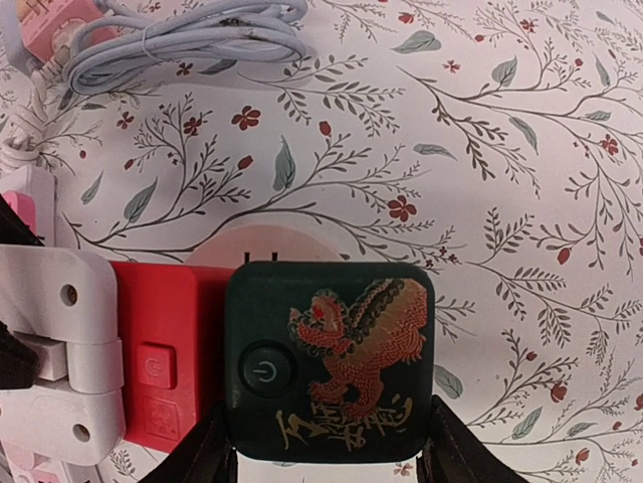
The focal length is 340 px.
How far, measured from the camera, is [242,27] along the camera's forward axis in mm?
151

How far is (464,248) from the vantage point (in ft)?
0.562

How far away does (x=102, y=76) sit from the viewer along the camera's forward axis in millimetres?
190

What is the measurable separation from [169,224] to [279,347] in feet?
0.444

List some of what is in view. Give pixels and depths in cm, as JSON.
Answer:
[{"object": "dark green cube", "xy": [332, 363], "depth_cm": 8.2}, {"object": "red cube", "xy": [162, 352], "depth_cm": 8.5}]

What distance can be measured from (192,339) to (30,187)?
19.3 cm

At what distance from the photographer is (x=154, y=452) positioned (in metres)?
0.166

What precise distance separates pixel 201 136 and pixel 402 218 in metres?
0.128

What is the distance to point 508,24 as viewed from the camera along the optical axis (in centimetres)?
19.1

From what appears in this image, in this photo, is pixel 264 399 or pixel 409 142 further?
pixel 409 142

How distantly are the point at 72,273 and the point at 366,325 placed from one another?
7.8 cm

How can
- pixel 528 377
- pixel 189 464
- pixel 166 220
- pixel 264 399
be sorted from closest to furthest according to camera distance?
pixel 189 464, pixel 264 399, pixel 528 377, pixel 166 220

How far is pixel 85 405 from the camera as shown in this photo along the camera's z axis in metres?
0.070

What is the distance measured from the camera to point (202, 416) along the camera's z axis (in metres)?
0.086

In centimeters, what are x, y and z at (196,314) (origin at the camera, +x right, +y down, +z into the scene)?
(-3.4, 2.0, 8.8)

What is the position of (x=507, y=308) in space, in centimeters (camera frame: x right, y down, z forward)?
(10.0, 3.7, 16.4)

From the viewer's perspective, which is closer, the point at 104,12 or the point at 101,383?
the point at 101,383

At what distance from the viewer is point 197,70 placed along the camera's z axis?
203 mm
